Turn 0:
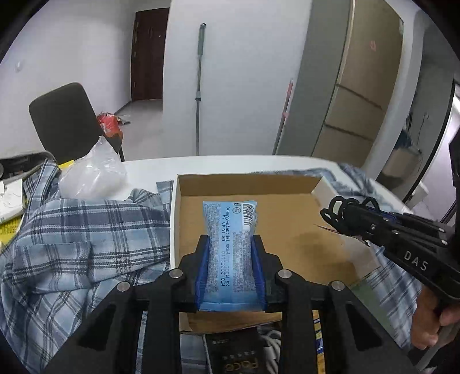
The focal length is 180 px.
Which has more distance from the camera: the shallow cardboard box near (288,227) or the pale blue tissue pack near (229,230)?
The shallow cardboard box is further.

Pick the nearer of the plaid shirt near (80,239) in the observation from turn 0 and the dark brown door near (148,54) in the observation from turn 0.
The plaid shirt is nearer.

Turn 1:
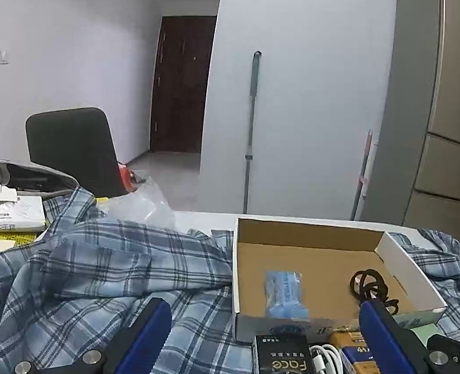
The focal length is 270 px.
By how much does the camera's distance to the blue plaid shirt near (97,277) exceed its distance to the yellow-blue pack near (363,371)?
Estimated 4.1 inches.

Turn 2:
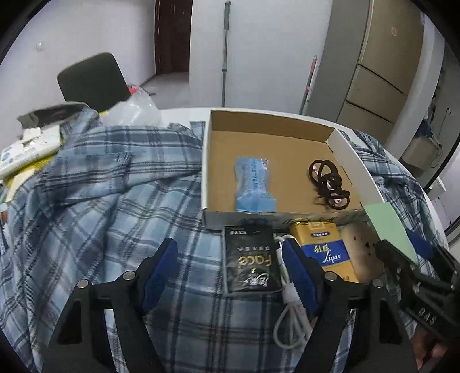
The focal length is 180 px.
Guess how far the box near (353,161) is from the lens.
9.4 inches from the camera.

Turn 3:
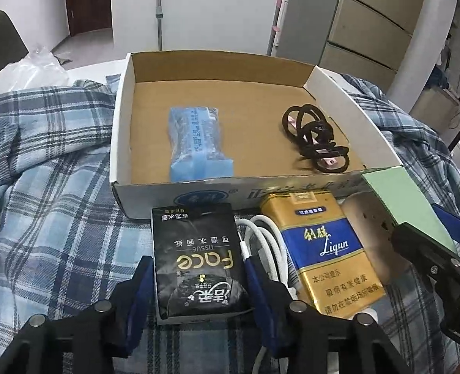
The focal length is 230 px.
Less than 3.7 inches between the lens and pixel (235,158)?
No.

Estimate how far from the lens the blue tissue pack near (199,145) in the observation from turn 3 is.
Its depth is about 5.8 inches.

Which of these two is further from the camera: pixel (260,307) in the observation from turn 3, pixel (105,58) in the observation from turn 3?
Pixel (105,58) in the observation from turn 3 is the farther one.

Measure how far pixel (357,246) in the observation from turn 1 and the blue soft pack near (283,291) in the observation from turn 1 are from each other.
They're about 7.8 inches apart.

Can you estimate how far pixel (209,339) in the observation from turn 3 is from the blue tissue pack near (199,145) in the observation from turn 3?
roughly 4.6 inches

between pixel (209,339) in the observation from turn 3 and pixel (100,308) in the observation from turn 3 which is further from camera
Pixel (209,339) in the observation from turn 3 is deeper.

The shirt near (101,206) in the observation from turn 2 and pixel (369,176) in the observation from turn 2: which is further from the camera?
pixel (369,176) in the observation from turn 2

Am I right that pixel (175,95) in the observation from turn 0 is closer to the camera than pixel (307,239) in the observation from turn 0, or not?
No.

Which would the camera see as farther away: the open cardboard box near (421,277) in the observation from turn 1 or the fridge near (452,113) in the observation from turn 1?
The fridge.

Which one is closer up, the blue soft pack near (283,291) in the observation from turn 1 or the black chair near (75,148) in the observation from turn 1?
The blue soft pack, by the look of it.

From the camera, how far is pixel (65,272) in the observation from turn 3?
Around 4.1 inches.

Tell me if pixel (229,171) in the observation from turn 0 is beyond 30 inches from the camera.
No.

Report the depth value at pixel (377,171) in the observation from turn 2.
Maybe 10.3 inches.

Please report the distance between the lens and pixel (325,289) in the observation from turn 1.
Around 11.8 inches.

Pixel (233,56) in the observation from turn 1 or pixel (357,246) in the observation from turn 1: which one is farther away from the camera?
The more distant is pixel (233,56) in the observation from turn 1.

